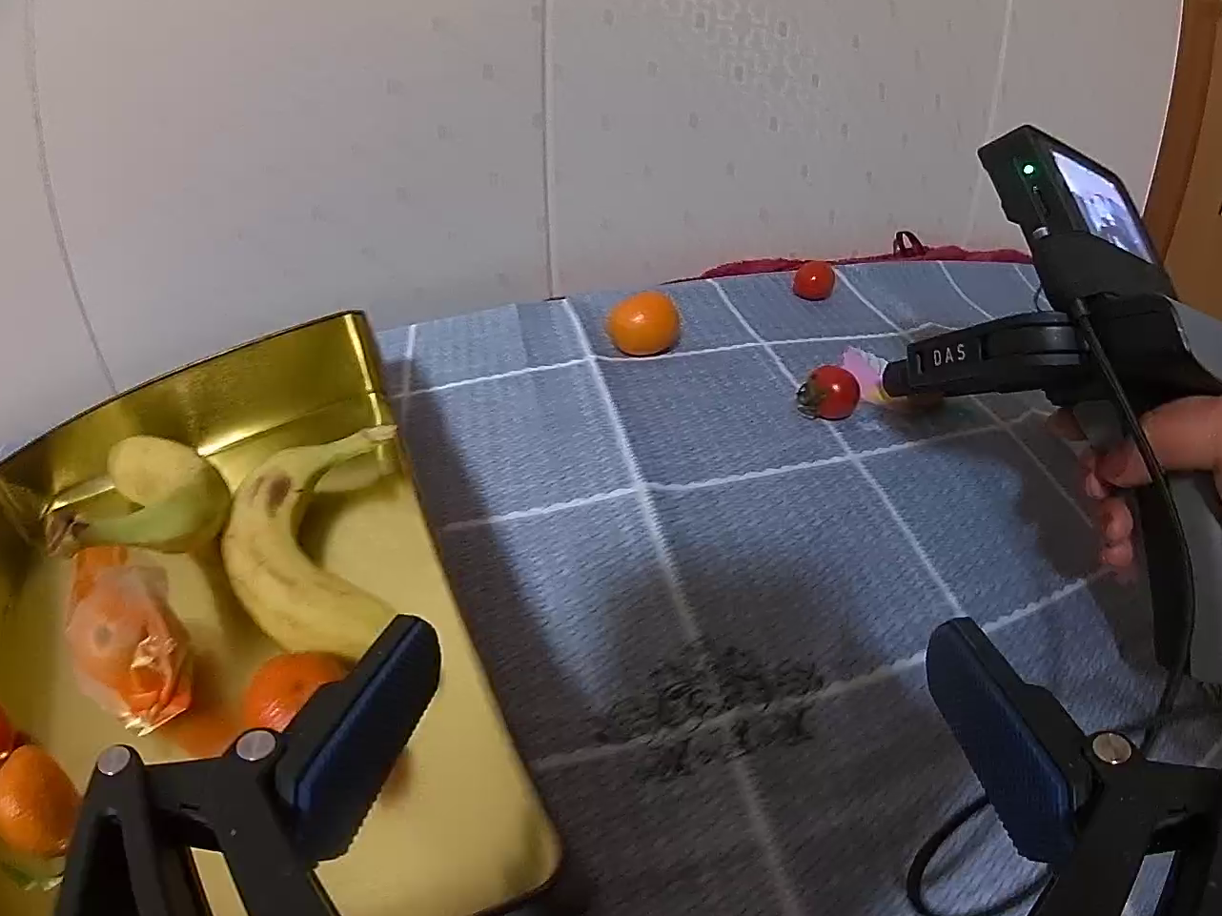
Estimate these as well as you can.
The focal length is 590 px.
Check whether the width of the orange fruit at pixel column 641, row 326 is under 70 millimetres. True or false?
True

Could you estimate how far the gold tin is from the camera? Report lengths in mm.
133

